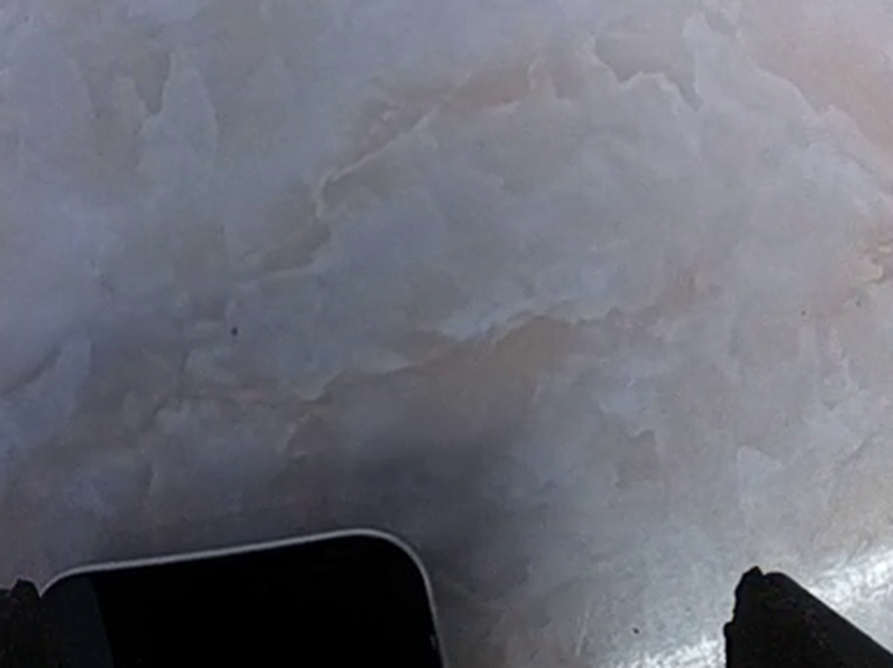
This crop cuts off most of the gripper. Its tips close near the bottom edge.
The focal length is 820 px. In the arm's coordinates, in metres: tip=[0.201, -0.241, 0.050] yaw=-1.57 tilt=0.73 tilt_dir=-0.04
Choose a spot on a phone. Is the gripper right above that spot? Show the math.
Phone: pixel (277, 662)
Going straight down, the gripper lands at: (378, 594)
Gap right in the picture ≈ -0.017 m
Gap up in the picture ≈ -0.012 m
Picture right, in the arm's axes = (cos(yaw), sin(yaw)) = (cos(-1.57), sin(-1.57)) = (0.001, -1.000)
Picture up, in the arm's axes = (-sin(yaw), cos(yaw)) = (1.000, 0.001)
Move = gap right × picture right + gap up × picture up = -0.017 × (0.001, -1.000) + (-0.012) × (1.000, 0.001) = (-0.012, 0.017) m
Target = tip + move = (0.201, -0.241) + (-0.012, 0.017) = (0.189, -0.224) m
Length of the move = √((-0.012)² + 0.017²) = 0.021 m
Lined up (within 0.02 m)? 0.021 ≥ 0.02, so no
